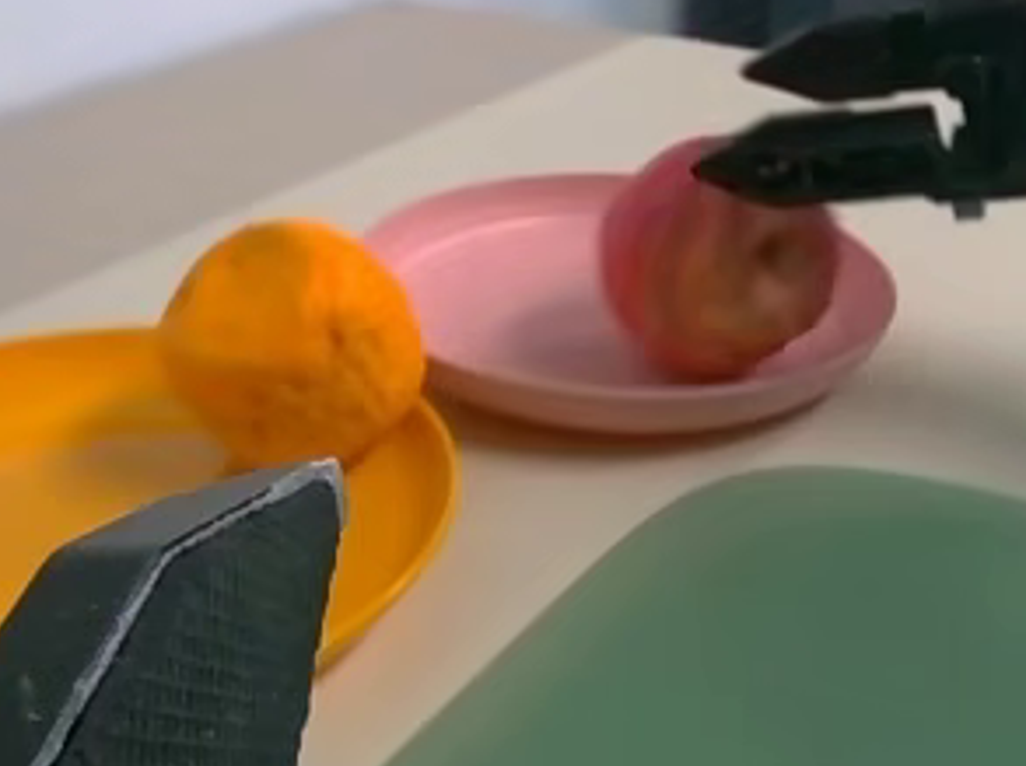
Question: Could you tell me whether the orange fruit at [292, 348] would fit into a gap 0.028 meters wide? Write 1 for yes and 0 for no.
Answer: 0

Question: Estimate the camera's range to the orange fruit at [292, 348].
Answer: ~36.3 centimeters.

